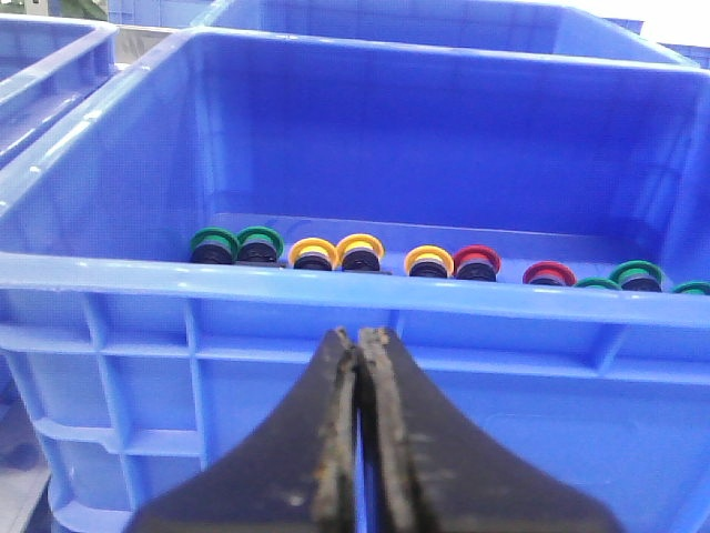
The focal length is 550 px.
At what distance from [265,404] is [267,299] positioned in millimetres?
50

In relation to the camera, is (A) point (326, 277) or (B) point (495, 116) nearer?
(A) point (326, 277)

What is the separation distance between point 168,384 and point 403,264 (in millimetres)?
284

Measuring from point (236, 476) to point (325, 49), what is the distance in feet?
1.278

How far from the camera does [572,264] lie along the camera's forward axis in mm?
473

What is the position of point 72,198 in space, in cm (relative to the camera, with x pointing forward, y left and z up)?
(23.2, 11.9, 1.9)

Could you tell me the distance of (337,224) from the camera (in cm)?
48.8

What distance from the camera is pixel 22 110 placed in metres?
0.287

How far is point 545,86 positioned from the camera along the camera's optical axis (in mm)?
434

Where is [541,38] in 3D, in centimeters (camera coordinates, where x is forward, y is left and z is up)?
(72.4, -24.5, 27.0)

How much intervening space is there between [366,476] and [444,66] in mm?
363

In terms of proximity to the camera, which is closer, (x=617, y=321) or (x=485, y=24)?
(x=617, y=321)

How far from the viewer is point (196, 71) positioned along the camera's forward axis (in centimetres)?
40.6

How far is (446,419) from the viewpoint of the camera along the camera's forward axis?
0.254ft

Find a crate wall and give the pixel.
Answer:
(333, 322)

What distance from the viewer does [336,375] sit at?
0.297 feet

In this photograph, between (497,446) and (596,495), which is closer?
(497,446)

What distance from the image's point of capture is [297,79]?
1.388ft
